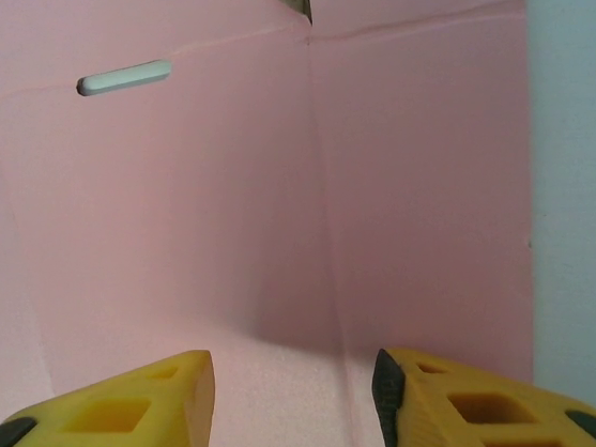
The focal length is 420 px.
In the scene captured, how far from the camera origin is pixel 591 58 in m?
0.06

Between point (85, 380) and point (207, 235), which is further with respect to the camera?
point (85, 380)

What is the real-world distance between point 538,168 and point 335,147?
0.114 feet

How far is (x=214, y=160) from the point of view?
0.291 ft

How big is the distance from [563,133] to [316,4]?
1.86 inches

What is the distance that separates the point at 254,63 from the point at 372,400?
0.241ft

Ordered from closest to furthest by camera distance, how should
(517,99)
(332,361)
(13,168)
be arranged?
1. (517,99)
2. (332,361)
3. (13,168)

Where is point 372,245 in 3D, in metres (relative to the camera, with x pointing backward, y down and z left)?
(-0.081, 0.004, -0.014)

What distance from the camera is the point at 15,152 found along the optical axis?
0.357ft

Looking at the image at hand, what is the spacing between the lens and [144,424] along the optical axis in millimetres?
64

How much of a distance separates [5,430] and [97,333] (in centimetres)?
5.2

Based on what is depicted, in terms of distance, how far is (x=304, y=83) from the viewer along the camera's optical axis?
0.08 metres

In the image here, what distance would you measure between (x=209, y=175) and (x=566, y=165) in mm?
67

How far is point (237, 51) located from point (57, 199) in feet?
0.21

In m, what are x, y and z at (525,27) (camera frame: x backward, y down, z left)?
(-0.064, -0.031, -0.036)

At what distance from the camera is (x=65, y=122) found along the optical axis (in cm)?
10.1

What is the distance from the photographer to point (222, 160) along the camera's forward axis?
0.289ft

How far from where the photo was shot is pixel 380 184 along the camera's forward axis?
0.255 feet

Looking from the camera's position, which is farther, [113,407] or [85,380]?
[85,380]

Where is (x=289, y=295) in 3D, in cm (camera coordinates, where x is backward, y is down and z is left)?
(-9.0, 1.5, 0.2)

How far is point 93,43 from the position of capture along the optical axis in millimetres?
93

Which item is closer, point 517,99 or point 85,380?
point 517,99

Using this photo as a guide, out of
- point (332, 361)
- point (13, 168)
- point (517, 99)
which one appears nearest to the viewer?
point (517, 99)
